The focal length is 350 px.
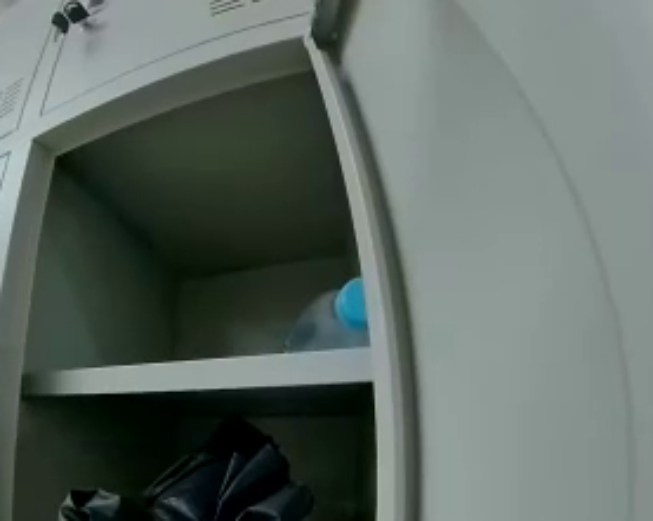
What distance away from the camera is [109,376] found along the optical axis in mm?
205

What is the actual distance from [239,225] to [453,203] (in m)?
0.383

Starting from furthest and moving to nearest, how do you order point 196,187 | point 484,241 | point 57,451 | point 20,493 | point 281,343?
point 281,343, point 196,187, point 57,451, point 20,493, point 484,241

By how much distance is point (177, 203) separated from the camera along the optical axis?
42.3 cm

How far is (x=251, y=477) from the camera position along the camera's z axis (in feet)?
0.538

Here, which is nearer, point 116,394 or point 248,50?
point 116,394

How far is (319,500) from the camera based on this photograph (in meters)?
0.463

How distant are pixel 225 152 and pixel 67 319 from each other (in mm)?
236

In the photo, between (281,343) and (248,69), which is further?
(281,343)

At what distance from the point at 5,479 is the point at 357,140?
0.312 meters

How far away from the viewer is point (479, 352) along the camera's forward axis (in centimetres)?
12.7

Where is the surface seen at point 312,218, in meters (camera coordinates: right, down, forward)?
(-0.018, -0.057, 0.507)

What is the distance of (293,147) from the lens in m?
0.377

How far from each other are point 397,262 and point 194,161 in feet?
0.869

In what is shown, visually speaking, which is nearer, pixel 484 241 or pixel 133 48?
pixel 484 241

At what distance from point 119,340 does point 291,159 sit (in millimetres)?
290

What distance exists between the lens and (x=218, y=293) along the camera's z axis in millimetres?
609

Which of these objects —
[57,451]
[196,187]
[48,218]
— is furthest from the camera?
[196,187]

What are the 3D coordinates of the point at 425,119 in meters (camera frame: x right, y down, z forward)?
(0.044, -0.059, 0.164)

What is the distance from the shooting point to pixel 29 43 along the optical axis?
0.345 meters

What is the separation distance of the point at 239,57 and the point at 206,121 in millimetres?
81

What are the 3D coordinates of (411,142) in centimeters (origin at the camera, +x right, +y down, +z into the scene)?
(4.0, -5.3, 17.6)

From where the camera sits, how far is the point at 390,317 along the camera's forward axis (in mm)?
166
